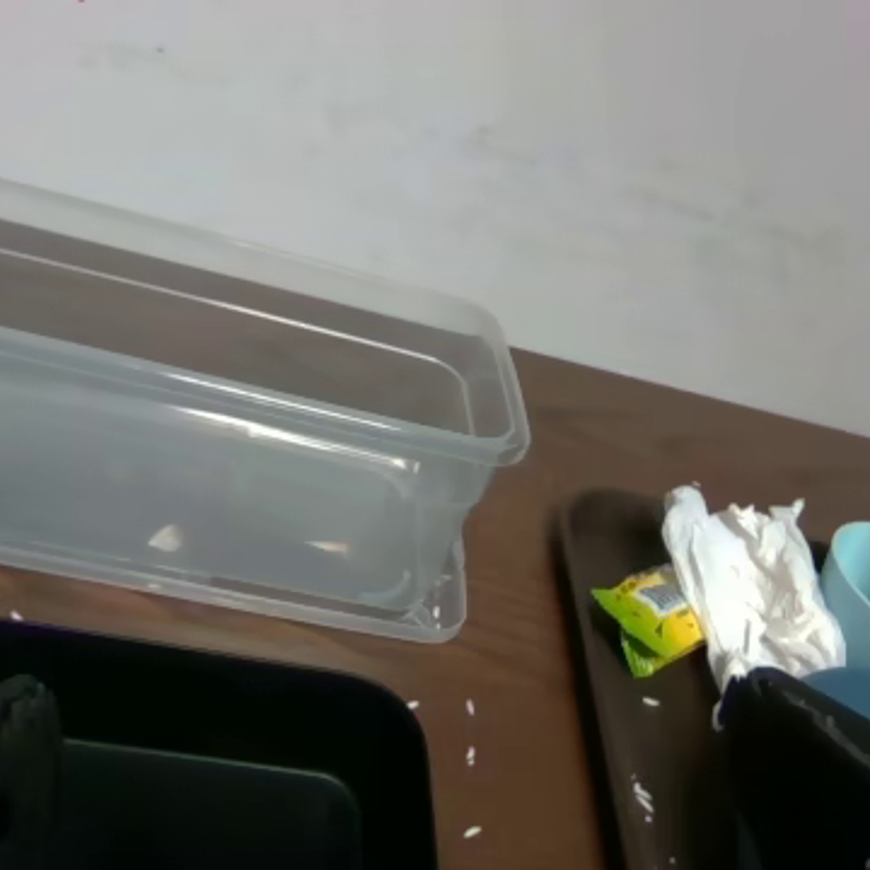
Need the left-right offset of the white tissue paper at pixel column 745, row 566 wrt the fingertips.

Approximately 16.7 cm right.

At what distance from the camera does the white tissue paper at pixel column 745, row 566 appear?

Looks like 36.5 cm.

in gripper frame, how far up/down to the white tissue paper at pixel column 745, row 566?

Go 14.3 cm down.

